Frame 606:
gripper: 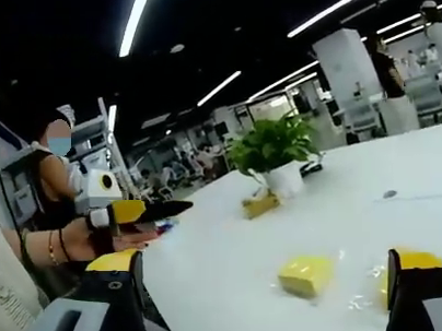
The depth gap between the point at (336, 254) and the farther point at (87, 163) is 1.81 m.
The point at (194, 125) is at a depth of 5.91 m.
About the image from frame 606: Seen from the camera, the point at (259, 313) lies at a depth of 0.36 m.
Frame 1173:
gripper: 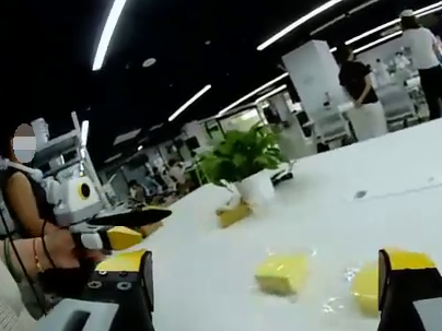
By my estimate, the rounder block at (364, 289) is 0.25 m from the camera.
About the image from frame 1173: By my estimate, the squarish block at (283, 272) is 0.38 m from the camera.
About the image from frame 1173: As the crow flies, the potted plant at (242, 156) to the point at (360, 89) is 2.17 m.
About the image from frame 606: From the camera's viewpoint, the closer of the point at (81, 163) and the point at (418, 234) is the point at (418, 234).
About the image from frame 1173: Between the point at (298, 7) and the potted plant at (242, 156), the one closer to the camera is the potted plant at (242, 156).
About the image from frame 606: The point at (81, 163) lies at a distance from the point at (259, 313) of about 2.47 m.
